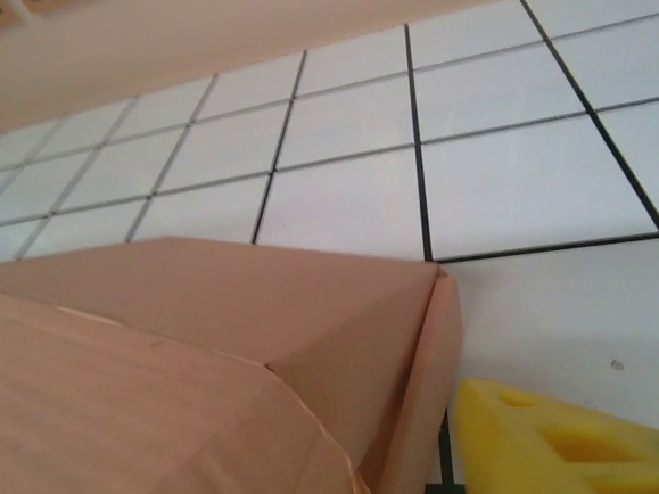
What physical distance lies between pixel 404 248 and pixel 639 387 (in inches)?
4.37

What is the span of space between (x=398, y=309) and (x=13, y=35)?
591 mm

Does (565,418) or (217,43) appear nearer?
(565,418)

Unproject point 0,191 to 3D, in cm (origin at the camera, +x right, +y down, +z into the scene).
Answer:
(-32.1, -5.4, 42.6)

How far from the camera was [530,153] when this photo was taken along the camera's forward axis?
251mm

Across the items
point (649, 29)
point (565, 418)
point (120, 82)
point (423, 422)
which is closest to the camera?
point (565, 418)

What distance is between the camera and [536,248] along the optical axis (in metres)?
0.207

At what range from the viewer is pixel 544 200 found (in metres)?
0.225

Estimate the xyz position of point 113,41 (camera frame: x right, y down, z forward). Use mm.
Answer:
(-244, -231, 494)

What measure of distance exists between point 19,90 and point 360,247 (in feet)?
1.799

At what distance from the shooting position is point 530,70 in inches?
12.14

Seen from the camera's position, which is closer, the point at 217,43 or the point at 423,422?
the point at 423,422

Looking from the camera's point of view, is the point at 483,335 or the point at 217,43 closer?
the point at 483,335

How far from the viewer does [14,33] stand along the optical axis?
0.499 metres

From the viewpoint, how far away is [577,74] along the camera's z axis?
290mm

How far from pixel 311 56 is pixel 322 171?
193mm

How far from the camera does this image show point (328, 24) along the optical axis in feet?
1.510

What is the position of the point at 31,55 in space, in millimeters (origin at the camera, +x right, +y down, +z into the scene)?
(-352, -226, 515)

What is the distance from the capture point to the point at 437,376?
150 millimetres

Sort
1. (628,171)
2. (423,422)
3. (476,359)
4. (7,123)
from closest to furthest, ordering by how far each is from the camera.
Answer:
(423,422), (476,359), (628,171), (7,123)

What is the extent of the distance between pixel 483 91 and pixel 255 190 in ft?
0.555

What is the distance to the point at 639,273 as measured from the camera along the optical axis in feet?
0.605

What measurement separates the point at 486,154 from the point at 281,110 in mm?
181
